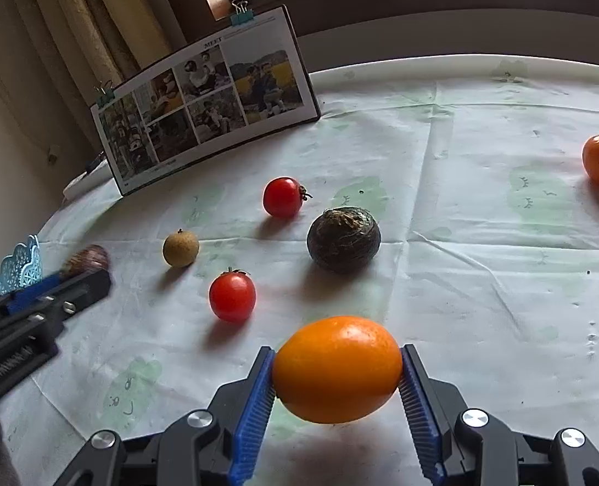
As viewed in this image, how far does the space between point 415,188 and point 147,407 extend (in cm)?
21.4

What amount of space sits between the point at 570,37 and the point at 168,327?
0.762 metres

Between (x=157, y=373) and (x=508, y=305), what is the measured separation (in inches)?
7.54

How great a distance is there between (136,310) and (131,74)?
2.554ft

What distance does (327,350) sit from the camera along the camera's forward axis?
0.321 feet

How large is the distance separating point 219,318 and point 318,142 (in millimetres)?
194

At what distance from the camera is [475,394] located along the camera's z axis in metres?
0.108

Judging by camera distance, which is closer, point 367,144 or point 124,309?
point 124,309

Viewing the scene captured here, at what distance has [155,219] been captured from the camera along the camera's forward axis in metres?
0.326

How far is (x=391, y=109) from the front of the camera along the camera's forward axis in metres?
0.312

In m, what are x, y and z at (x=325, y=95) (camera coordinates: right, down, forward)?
(0.029, -0.190, 0.402)

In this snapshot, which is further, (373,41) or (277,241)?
(373,41)

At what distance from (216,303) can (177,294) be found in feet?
0.209

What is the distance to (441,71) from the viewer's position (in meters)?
0.334

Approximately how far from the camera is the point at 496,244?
15.6 centimetres

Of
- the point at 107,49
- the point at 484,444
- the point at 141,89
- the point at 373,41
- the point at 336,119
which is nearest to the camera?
the point at 484,444

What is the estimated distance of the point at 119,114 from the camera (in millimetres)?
381

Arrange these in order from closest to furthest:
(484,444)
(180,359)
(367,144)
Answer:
(484,444)
(180,359)
(367,144)

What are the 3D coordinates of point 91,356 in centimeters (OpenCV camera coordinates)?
(-16.2, 8.2, 21.2)

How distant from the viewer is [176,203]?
0.333 m

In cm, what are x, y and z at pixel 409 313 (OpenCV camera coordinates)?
(5.1, 3.3, 14.8)

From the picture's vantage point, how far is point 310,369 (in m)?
0.096

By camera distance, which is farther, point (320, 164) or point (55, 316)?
point (320, 164)
